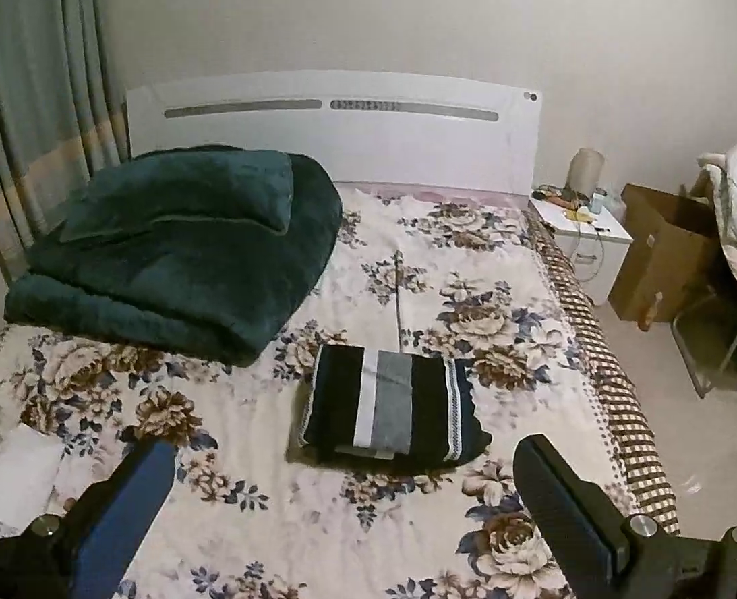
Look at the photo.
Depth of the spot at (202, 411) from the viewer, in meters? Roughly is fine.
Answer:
0.72 meters.
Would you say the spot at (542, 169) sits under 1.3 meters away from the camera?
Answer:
No.
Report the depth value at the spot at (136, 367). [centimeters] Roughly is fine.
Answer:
77 centimeters.
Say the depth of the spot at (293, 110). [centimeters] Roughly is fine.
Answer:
145 centimeters.
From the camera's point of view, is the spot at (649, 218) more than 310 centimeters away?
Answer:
No.
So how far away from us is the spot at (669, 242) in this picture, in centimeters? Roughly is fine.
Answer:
142 centimeters.
